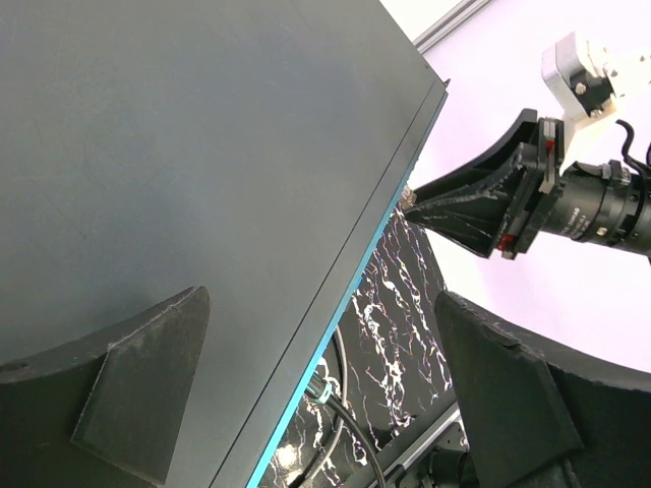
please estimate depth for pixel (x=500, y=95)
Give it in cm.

77.6 cm

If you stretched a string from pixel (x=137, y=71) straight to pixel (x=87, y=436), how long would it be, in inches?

7.0 in

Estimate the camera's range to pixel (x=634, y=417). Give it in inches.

2.1 in

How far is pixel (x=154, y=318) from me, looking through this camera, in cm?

10.6 cm

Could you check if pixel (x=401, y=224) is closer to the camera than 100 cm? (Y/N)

Y

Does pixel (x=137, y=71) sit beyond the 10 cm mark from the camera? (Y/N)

Y

